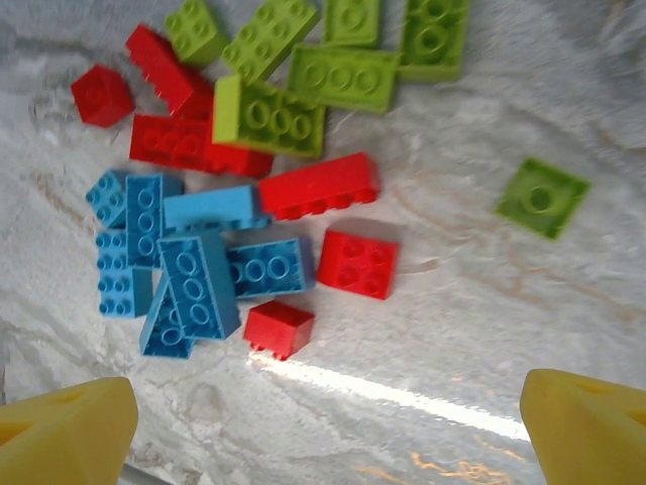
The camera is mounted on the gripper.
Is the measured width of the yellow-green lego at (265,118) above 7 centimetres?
Nope
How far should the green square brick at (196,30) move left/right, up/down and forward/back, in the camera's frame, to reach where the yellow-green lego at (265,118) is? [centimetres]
5.2 centimetres to the right, 7.1 centimetres down, 4.6 centimetres back
